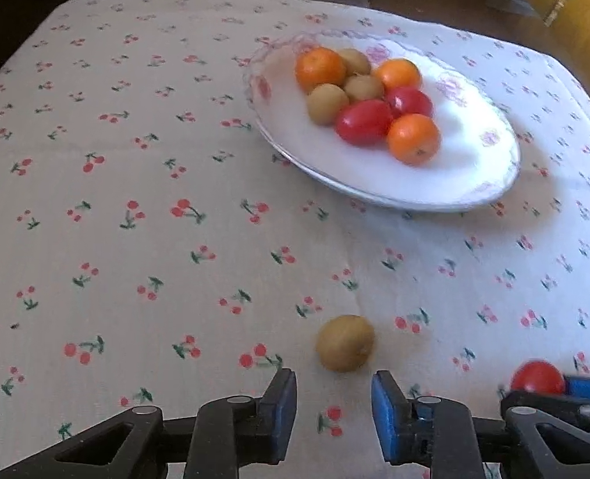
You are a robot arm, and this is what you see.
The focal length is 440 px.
Operator: Is it more than 5.3 inches from the camera to the spot at pixel (459, 206)? Write 1 for yes and 0 for no.
Robot: 1
Operator: Is it more than 8 inches from the camera to the spot at pixel (562, 182)? Write 1 for yes and 0 for no.
Robot: 1
Operator: Is it more than 20 inches from the camera to the spot at pixel (138, 49)? Write 1 for yes and 0 for no.
Robot: 0
Operator: Is it more than 9.7 inches from the camera to the spot at pixel (181, 407)? Write 1 for yes and 0 for no.
Robot: 0
